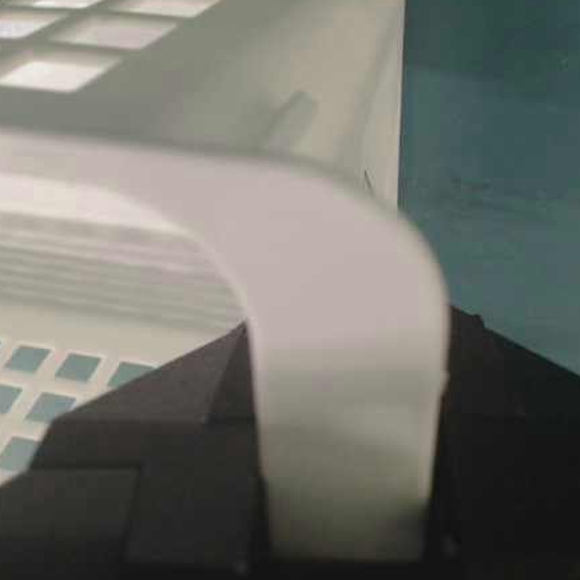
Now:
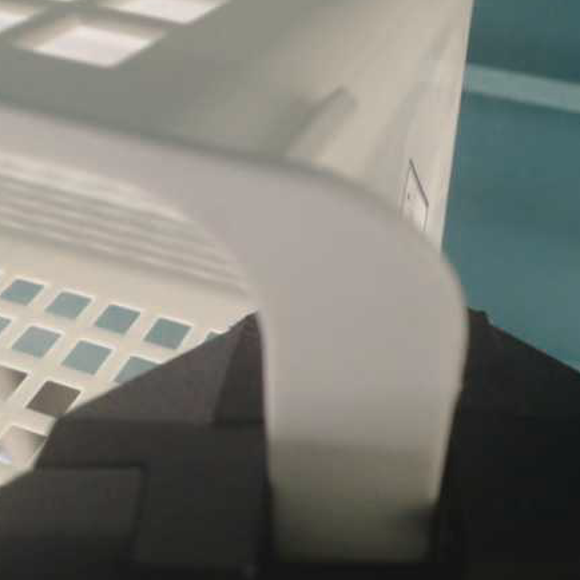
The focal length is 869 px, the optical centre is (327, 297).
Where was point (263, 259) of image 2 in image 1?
moved
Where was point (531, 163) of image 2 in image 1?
hidden
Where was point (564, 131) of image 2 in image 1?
hidden
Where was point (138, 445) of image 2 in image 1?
on the gripper
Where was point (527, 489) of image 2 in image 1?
on the gripper
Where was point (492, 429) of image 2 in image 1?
on the gripper
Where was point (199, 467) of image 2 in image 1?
on the gripper
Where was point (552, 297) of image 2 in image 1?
out of view
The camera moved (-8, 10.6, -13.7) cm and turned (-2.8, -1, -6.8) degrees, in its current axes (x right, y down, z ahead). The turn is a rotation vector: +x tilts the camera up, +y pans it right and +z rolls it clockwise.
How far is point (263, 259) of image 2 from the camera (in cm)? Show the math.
Same point in image 1: it moved, so can't triangulate
Depth: about 8.0 cm
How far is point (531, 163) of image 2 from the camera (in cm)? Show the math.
Same point in image 1: hidden, so can't triangulate
Depth: about 41.1 cm
